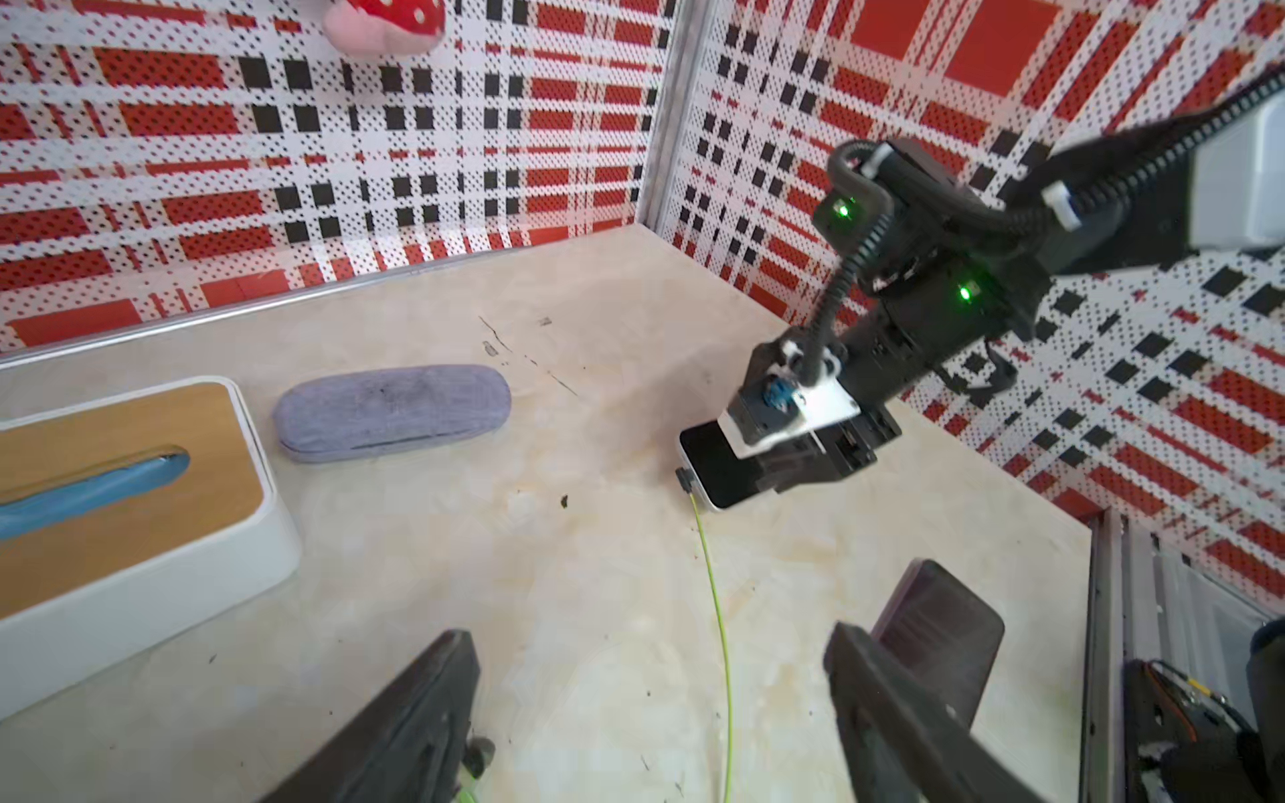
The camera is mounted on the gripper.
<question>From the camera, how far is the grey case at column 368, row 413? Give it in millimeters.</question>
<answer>328</answer>
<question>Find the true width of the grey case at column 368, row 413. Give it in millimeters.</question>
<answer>61</answer>
